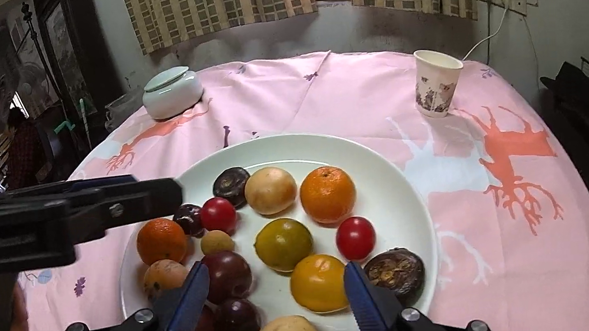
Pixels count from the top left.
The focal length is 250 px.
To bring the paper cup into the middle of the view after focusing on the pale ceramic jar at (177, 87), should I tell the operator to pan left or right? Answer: right
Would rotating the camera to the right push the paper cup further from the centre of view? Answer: no
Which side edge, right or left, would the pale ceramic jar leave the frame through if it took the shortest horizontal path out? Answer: left
